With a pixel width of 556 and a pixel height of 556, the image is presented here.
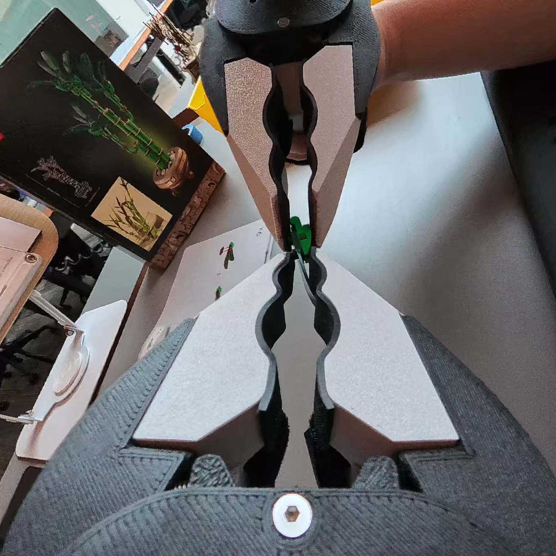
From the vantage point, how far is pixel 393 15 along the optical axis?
0.768ft

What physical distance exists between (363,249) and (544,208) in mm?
134

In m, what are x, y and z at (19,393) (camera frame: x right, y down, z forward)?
(-1.845, 0.848, 2.547)

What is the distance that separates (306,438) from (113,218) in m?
0.38

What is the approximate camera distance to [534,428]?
16.1 centimetres

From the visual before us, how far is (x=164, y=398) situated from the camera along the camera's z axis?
74mm

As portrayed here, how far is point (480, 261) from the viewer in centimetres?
22.3

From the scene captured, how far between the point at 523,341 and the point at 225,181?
1.526 feet

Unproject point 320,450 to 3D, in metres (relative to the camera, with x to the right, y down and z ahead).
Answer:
(0.031, 0.119, 0.224)

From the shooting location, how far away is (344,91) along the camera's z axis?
0.16m

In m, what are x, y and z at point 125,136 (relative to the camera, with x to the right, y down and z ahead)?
(-0.195, -0.182, 0.455)

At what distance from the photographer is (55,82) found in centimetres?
40.3

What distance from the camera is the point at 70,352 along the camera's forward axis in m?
0.55

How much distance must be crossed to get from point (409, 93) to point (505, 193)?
19.7 centimetres

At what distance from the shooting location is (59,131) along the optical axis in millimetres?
411

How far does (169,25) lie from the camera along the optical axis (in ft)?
2.81
